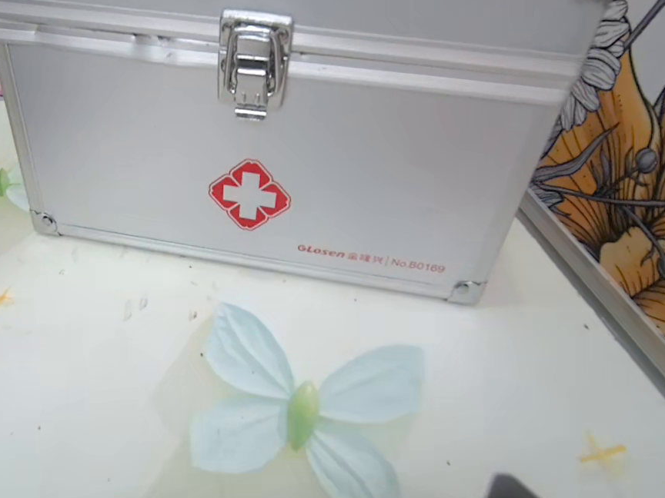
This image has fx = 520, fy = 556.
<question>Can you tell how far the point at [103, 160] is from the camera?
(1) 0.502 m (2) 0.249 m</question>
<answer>(2)</answer>
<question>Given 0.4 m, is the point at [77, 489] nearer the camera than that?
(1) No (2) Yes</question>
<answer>(2)</answer>
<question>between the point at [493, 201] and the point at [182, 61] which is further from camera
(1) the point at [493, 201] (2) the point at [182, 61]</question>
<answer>(1)</answer>
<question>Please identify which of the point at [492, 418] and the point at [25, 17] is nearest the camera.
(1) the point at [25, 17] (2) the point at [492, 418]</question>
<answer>(1)</answer>
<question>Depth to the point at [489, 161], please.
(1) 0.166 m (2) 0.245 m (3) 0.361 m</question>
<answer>(2)</answer>
